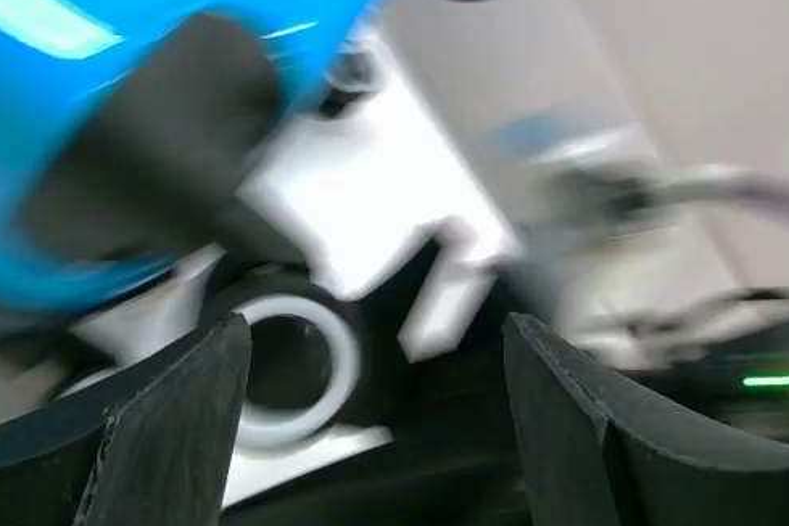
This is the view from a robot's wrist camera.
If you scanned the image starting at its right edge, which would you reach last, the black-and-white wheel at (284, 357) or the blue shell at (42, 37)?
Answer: the blue shell
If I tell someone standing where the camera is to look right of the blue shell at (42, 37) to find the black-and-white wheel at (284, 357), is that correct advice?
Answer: yes
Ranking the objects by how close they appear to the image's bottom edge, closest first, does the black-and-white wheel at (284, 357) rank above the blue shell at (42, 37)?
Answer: yes
